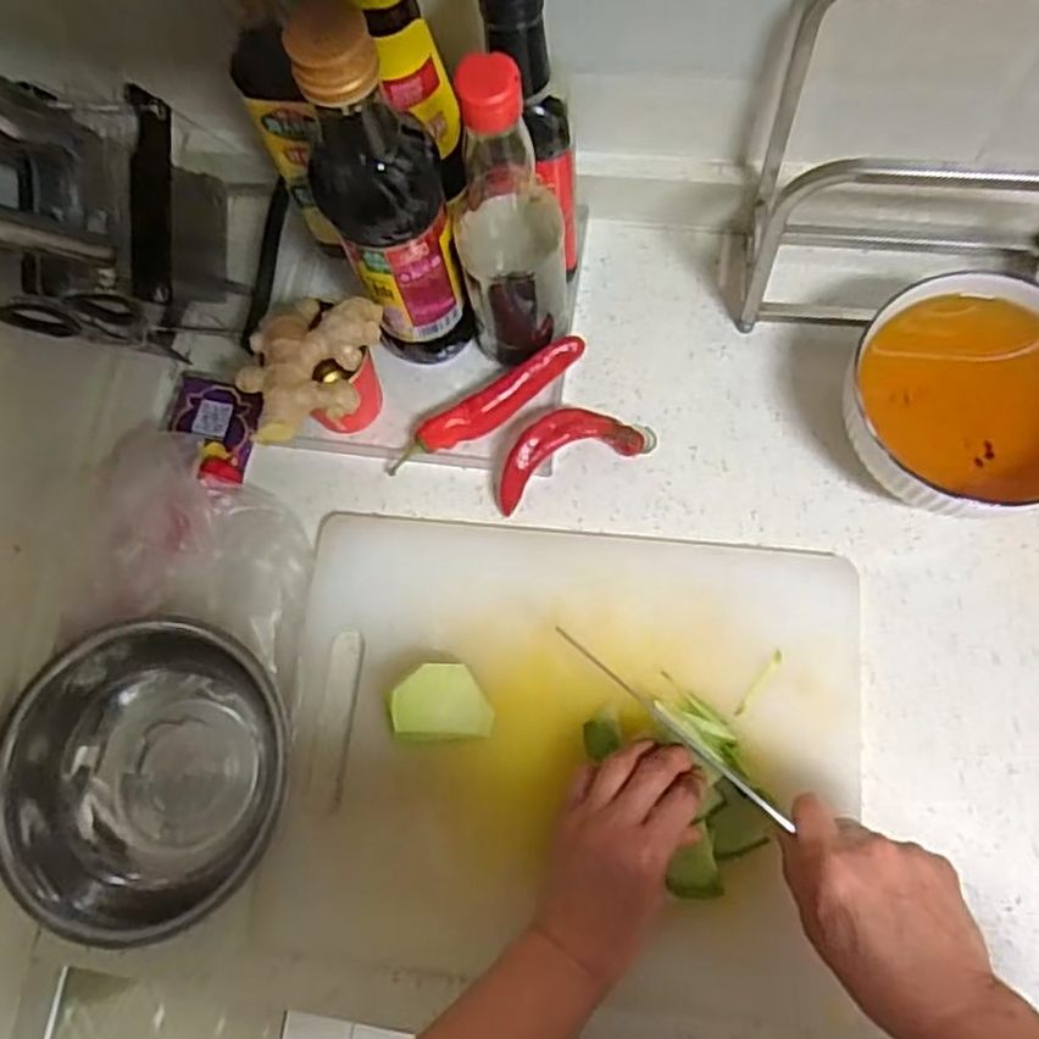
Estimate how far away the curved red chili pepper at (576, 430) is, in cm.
58.0
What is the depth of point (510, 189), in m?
0.479
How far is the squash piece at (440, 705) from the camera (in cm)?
52.0
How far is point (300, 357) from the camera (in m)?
0.508
